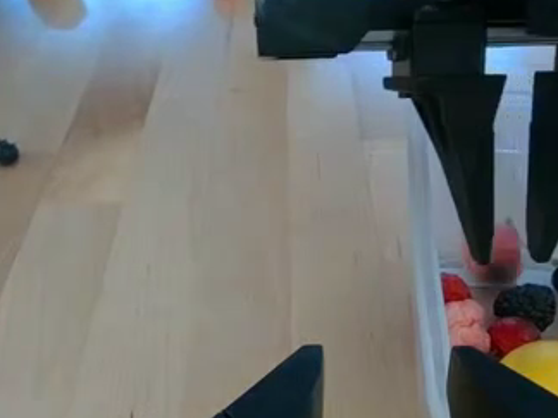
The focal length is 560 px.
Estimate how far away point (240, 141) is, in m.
0.37
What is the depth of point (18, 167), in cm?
34.2
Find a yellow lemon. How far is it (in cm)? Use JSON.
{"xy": [551, 363], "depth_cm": 23.0}
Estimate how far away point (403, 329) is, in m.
0.28
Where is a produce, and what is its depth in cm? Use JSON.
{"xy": [527, 301], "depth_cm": 27.2}
